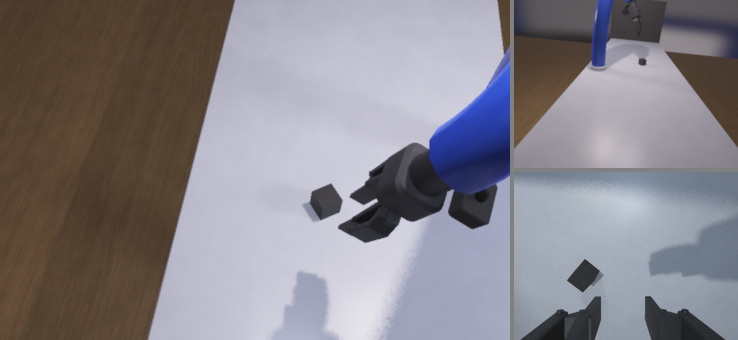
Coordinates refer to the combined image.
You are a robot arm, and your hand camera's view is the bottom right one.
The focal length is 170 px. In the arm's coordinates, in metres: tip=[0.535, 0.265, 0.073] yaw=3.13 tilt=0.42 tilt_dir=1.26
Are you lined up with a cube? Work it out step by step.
Cube: pixel (583, 276)
Going straight down, the gripper lands at: (634, 248)
Error right in the image ≈ -0.080 m
Error up in the image ≈ -0.038 m
Image right, in the arm's axes = (cos(yaw), sin(yaw)) = (cos(3.13), sin(3.13)) = (-1.000, 0.012)
Image up, in the arm's axes = (-sin(yaw), cos(yaw)) = (-0.012, -1.000)
Move = error right · image right + error up · image up = -0.080 · (-1.000, 0.012) + (-0.038) · (-0.012, -1.000) = (0.080, 0.037) m
New position = tip + move = (0.535, 0.265) + (0.080, 0.037) = (0.615, 0.302) m
Distance to move = √(0.080² + 0.037²) = 0.088 m
Lined up (within 0.02 m)? 0.088 ≥ 0.02, so no
